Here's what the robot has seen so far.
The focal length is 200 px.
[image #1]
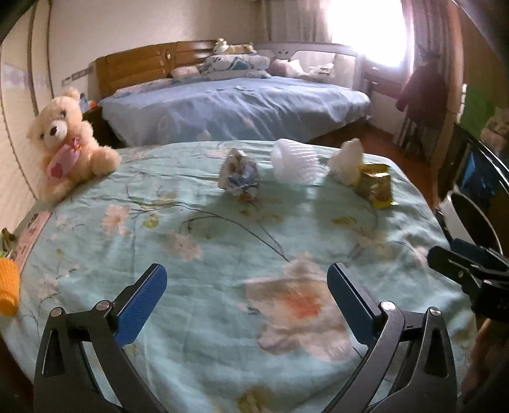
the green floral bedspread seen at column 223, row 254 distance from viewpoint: 19.3 cm
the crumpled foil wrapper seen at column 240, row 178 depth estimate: 23.8 cm
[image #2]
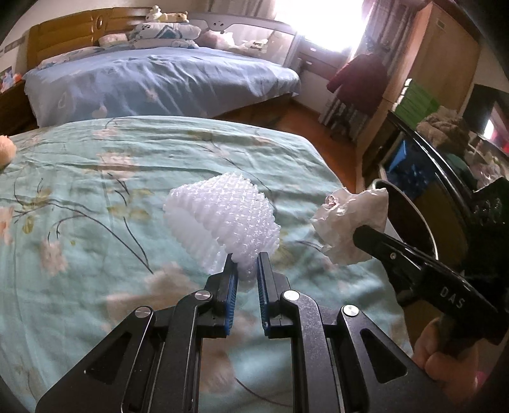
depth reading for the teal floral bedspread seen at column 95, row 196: 16.8 cm
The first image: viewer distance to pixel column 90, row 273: 16.4 cm
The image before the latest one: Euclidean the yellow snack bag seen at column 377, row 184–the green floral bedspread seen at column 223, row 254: 21.9 cm
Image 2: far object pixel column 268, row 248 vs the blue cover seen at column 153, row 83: The blue cover seen at column 153, row 83
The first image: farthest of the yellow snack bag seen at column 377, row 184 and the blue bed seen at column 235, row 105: The blue bed
